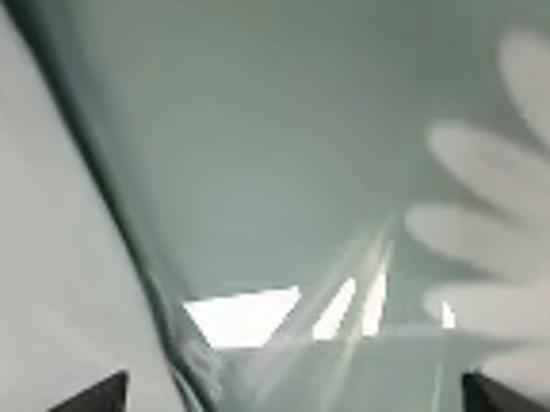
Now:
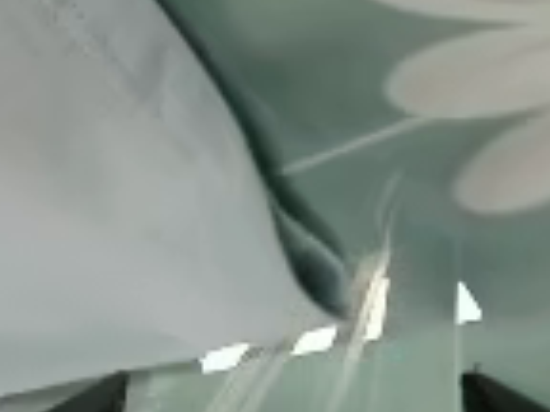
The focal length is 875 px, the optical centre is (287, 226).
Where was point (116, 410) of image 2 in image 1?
on the gripper
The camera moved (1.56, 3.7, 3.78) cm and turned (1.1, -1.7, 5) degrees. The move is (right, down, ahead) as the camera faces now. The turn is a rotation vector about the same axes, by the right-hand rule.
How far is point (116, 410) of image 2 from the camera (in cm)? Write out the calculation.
Same point in image 1: it moves with the camera, so can't triangulate
Depth by eye ~ 18.3 cm
